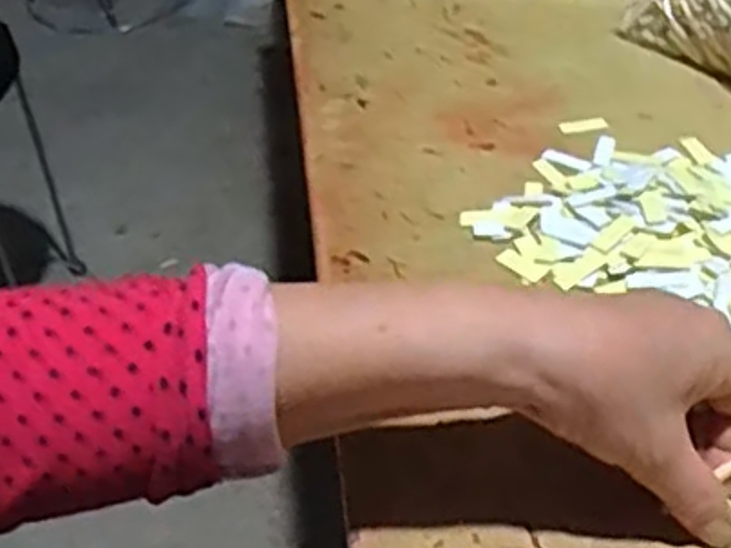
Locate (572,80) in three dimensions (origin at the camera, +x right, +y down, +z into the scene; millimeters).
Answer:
(129, -120, 639)

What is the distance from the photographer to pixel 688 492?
0.379 metres

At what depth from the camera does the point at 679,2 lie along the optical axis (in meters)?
0.632

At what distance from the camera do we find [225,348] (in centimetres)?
33.9

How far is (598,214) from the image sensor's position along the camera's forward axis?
0.532 m

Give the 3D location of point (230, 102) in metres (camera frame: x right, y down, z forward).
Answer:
(-0.227, -0.291, 1.769)

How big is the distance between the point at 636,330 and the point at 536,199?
0.653 ft

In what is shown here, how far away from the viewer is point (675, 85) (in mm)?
636

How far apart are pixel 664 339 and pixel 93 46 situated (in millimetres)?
1742

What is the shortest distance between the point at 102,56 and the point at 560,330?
170.2cm

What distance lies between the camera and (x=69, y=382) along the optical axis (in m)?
0.335

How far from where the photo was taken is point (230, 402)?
0.339 meters

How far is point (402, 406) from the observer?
0.359 meters

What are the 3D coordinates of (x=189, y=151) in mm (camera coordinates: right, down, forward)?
(-291, -204, 1734)

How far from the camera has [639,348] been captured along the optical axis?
0.354 meters

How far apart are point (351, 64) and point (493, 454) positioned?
0.319m

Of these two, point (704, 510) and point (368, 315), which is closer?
point (368, 315)

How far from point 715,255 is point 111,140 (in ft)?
4.448

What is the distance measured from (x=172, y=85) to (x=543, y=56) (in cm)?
123.2
